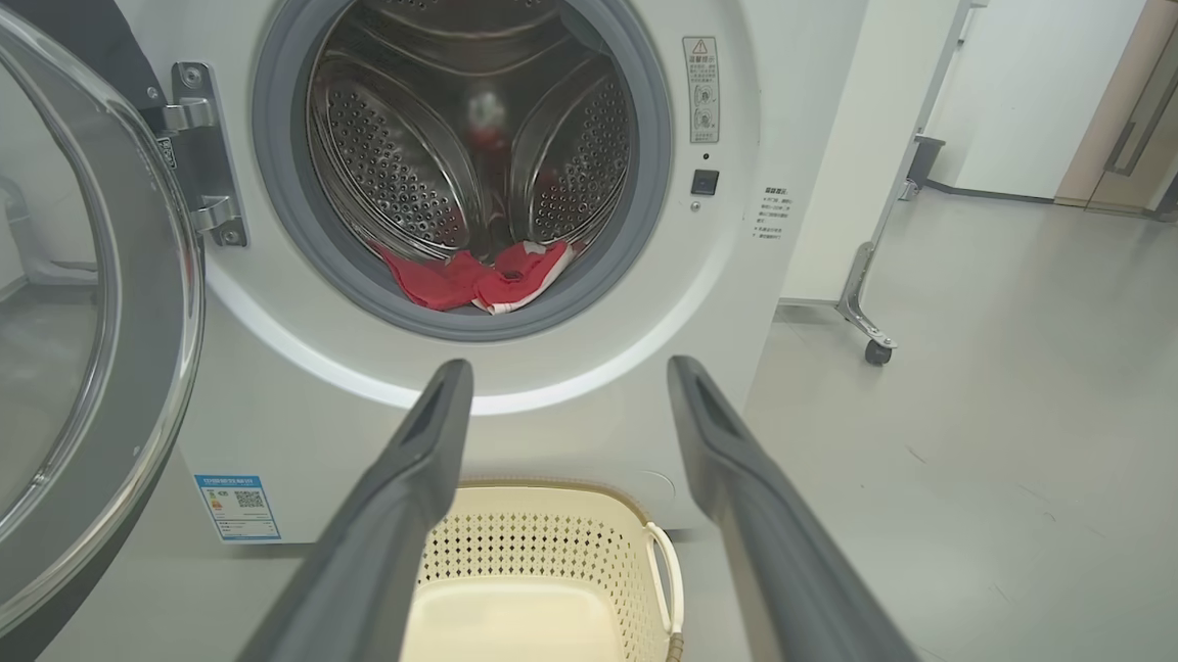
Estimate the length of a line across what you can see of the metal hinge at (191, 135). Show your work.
Physical size ≈ 13.3 cm
Edges: (175, 63), (215, 243)
Size in the image = sqrt((215 - 175)^2 + (243 - 63)^2) = 184 px
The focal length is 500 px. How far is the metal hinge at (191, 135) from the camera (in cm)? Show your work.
Depth = focal length * physical size / size in the image = 500 * 13.3 / 184 = 36.1 cm
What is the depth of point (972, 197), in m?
2.713
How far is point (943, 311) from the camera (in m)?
1.347
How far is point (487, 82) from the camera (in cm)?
64.3
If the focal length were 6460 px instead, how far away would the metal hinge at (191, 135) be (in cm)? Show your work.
Depth = focal length * physical size / size in the image = 6460 * 13.3 / 184 = 466.9 cm
